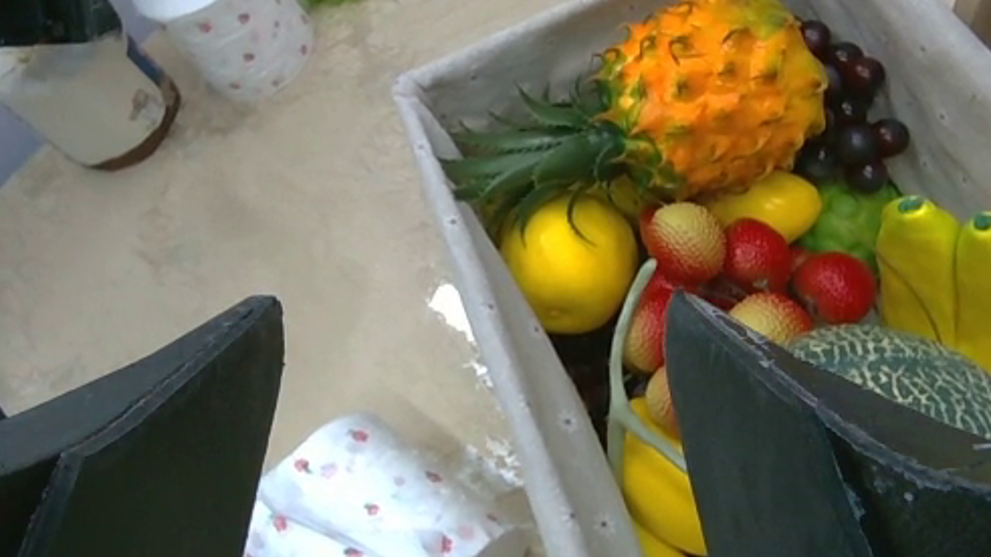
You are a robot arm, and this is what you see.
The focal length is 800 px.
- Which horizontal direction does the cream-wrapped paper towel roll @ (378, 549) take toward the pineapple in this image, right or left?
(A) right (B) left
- (A) right
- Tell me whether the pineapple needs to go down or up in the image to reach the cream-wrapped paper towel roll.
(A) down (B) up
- (A) down
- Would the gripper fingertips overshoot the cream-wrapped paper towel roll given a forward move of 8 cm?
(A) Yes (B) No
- (A) Yes
